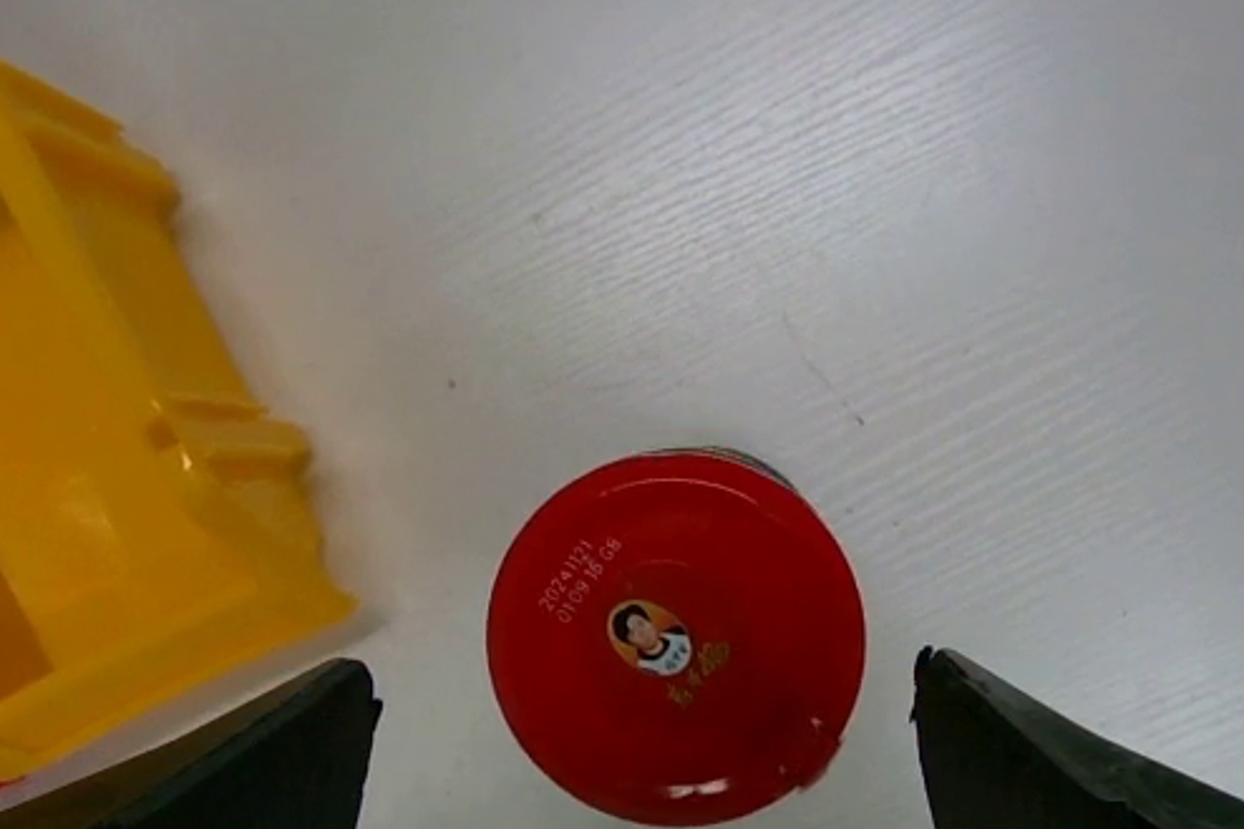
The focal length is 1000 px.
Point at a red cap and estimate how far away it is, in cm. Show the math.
Pixel: (676, 616)
Endpoints: (509, 724), (843, 557)
Apparent size = √((843 − 509)² + (724 − 557)²) = 373 px
Actual size ≈ 6.4 cm
Depth = focal length × actual size ÷ apparent size = 1000 × 6.4 ÷ 373 = 17.2 cm
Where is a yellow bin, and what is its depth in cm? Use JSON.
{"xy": [94, 532], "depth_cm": 31.2}
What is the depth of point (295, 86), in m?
0.298
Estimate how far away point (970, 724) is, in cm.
12.2
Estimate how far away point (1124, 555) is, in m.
0.293
